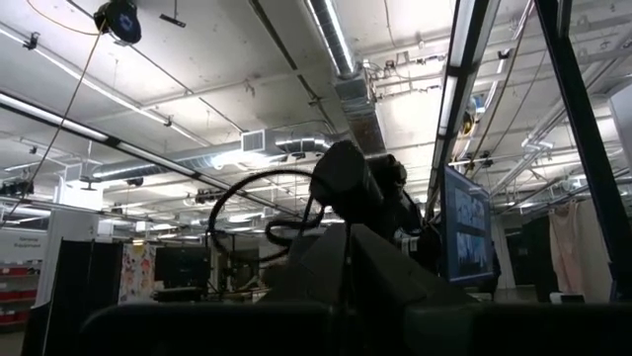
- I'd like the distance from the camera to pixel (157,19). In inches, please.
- 91 inches or so.
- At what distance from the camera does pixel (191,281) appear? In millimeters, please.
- It's about 4018 millimeters away.
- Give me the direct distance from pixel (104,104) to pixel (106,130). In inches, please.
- Somewhere around 19 inches.
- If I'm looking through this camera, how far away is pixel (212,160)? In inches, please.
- It's roughly 148 inches from the lens.
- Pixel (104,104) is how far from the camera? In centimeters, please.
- I'd say 312 centimeters.
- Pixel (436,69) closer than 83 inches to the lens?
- No
